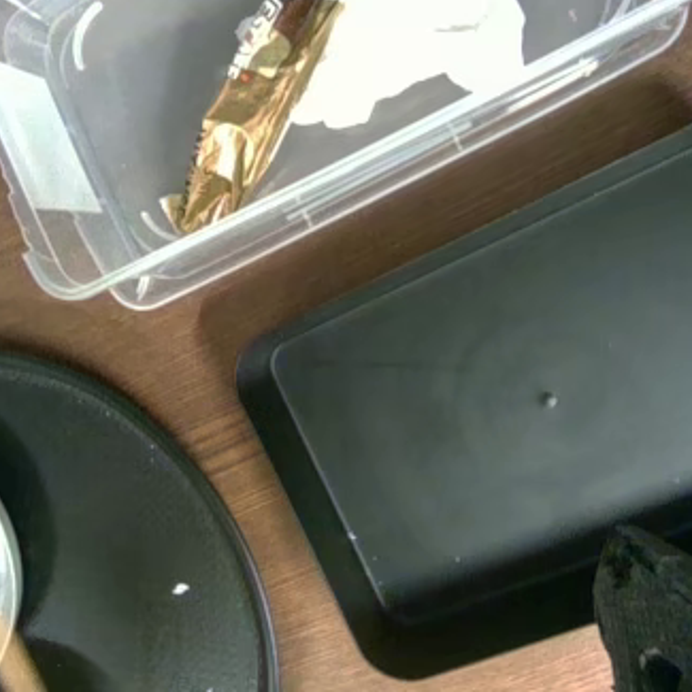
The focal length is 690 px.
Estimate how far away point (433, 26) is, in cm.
32.7
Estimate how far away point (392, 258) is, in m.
0.363
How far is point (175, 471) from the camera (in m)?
0.396
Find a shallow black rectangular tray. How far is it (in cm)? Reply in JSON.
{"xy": [637, 363], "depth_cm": 33.4}
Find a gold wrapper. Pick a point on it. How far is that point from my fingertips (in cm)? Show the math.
Where the fingertips would meet: pixel (262, 560), depth ≈ 9.5 cm
Gold wrapper: pixel (286, 33), depth ≈ 30.1 cm
Forward = object depth - fingertip depth = 30.1 - 9.5 = 20.6 cm
Right of the fingertips ≈ 1.0 cm
Down from the fingertips ≈ -15.4 cm
Straight-line distance = √(forward² + right² + down²) = √(20.6² + 1.0² + (-15.4)²) = 25.7 cm
